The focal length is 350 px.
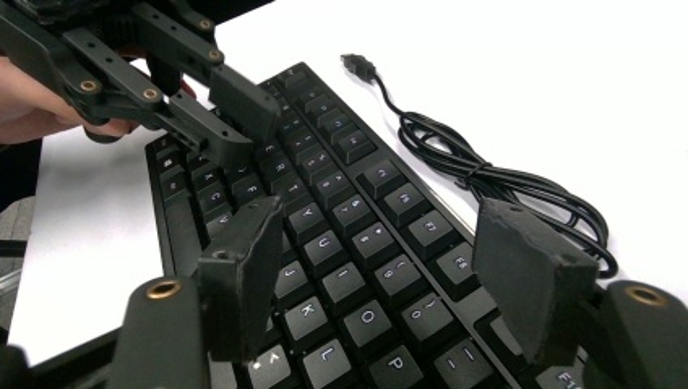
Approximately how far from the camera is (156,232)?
0.683 ft

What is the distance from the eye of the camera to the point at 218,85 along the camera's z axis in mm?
180

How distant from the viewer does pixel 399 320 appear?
124 millimetres

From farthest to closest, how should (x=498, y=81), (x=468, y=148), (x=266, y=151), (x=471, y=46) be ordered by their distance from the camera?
(x=471, y=46)
(x=498, y=81)
(x=266, y=151)
(x=468, y=148)

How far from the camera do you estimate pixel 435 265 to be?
0.434 ft

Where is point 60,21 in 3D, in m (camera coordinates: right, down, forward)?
(-0.125, -0.077, 0.155)

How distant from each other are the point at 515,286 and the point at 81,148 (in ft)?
1.100

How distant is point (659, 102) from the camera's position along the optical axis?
18.1 centimetres

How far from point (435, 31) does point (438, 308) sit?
0.231 meters

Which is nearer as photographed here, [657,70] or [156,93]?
[156,93]

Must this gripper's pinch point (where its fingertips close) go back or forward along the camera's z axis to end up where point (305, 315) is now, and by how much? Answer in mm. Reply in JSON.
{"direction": "forward", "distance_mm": 21}

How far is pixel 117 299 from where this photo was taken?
0.602 ft

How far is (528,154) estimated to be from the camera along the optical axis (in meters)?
0.181

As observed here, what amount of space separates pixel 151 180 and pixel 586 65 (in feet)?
0.904

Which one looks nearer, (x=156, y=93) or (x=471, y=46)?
(x=156, y=93)

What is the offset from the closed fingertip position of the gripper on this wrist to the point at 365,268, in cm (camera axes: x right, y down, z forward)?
(0.0, 2.1, 2.8)

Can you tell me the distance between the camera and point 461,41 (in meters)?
0.259

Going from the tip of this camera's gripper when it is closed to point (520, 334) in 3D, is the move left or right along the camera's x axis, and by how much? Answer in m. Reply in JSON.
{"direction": "right", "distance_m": 0.030}

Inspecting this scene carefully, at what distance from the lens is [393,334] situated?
4.80 inches

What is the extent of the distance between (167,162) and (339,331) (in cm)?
15.6

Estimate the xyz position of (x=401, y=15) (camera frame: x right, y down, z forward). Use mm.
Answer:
(51, -157, 305)

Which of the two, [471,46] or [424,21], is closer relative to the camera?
[471,46]

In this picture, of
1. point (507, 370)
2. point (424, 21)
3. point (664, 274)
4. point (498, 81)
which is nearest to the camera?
point (507, 370)

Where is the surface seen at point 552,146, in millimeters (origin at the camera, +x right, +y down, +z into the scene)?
(108, -25, 180)

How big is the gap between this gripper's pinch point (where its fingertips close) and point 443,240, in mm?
41

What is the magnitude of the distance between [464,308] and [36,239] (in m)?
0.267

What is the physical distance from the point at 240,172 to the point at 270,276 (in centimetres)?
12.1
